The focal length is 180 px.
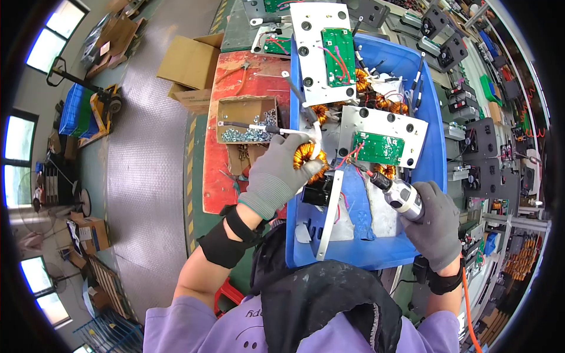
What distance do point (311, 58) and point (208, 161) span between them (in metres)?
0.439

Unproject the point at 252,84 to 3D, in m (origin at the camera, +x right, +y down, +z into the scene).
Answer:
(-0.102, -0.318, 0.560)

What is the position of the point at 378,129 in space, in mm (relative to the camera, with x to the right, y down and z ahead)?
(257, -123, 423)

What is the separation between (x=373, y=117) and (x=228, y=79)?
50.0 cm

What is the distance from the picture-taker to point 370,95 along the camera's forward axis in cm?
47.4

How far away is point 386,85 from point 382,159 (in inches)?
9.39

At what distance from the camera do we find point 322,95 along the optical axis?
1.392 feet

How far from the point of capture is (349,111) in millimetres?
431

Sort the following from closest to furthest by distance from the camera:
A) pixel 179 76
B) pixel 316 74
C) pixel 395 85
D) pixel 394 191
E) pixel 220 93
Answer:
pixel 394 191, pixel 316 74, pixel 395 85, pixel 220 93, pixel 179 76

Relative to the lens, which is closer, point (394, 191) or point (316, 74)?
point (394, 191)

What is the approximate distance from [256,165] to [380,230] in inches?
18.68

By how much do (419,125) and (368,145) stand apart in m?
0.175

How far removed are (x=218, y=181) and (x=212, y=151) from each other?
0.102 metres

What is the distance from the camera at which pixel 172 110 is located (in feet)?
4.465

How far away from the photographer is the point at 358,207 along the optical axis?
1.770 feet

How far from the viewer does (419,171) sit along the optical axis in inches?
17.51

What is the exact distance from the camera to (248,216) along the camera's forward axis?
0.242m

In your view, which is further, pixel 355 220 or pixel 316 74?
pixel 355 220

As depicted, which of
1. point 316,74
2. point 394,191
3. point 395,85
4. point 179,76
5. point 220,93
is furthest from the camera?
point 179,76

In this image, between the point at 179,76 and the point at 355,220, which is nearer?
the point at 355,220

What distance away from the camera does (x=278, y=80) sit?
1.848 feet

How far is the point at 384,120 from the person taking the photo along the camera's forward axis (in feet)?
1.347

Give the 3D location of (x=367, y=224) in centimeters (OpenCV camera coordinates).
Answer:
(27.7, 15.7, 53.2)
